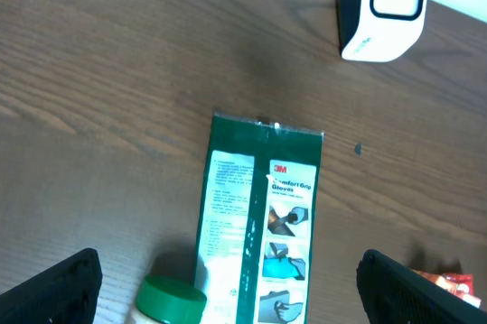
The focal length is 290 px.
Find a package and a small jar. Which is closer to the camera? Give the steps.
Package: pixel (264, 156), depth ≈ 35.2 cm
Small jar: pixel (169, 301), depth ≈ 25.4 cm
Compare the depths: 25.4 < 35.2
Answer: small jar
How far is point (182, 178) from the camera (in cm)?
33.7
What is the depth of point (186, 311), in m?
0.259
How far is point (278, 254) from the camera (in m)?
0.335
